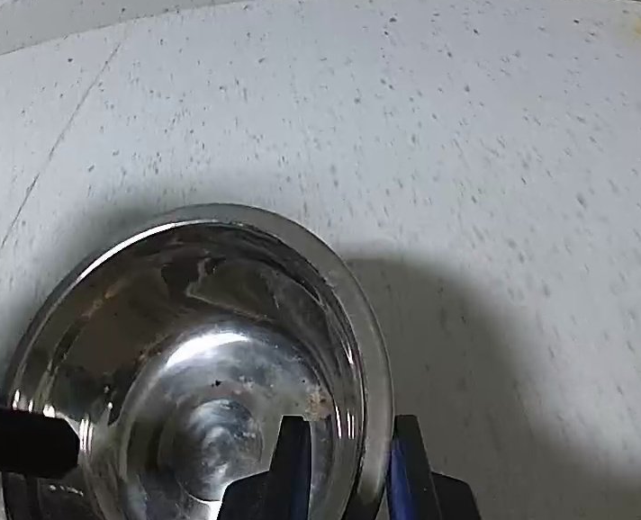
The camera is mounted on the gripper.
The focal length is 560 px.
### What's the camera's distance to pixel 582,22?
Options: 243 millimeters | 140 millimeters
243 millimeters

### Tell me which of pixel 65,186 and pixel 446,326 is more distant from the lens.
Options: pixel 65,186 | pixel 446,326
pixel 65,186

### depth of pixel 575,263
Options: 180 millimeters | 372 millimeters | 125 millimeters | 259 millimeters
180 millimeters

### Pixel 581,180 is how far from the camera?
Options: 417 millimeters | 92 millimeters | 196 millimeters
196 millimeters

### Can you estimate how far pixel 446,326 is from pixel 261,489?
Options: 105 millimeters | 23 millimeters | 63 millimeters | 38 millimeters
105 millimeters

